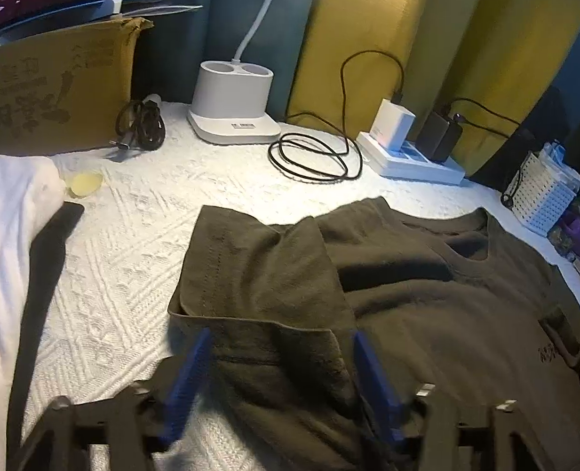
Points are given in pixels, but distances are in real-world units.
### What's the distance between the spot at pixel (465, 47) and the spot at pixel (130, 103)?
It comes to 43.8 centimeters.

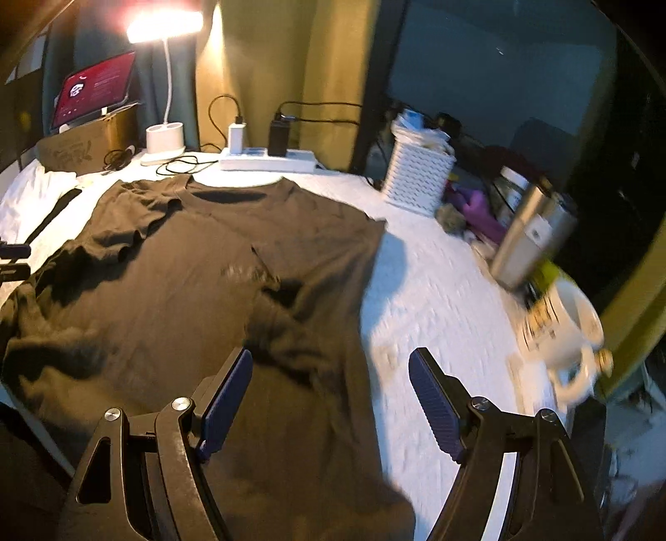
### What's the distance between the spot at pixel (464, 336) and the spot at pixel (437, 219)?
It comes to 24.0 centimeters.

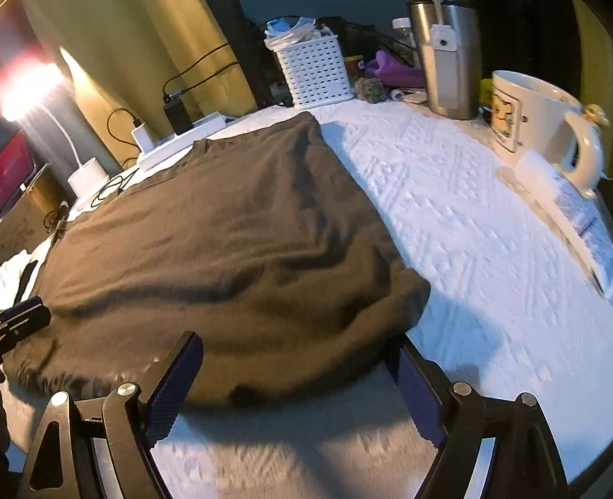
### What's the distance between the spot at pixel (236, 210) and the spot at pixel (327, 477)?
It comes to 19.3 centimeters.

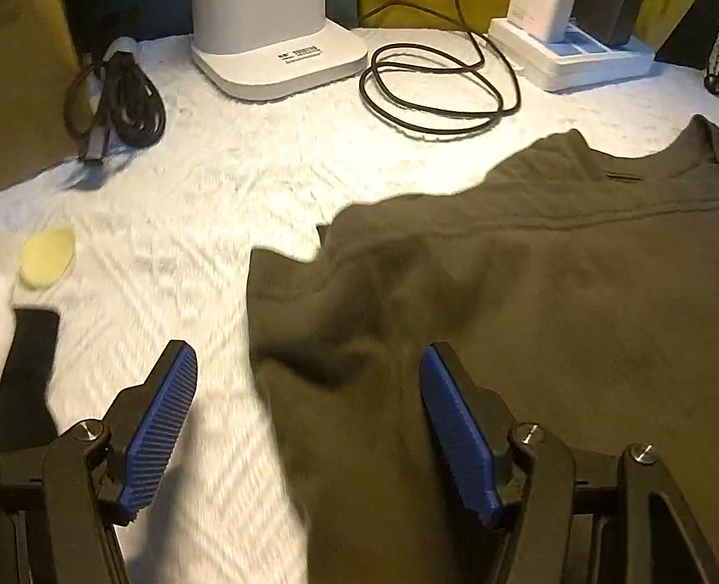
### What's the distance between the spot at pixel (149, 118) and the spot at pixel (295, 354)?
It comes to 15.7 centimeters.

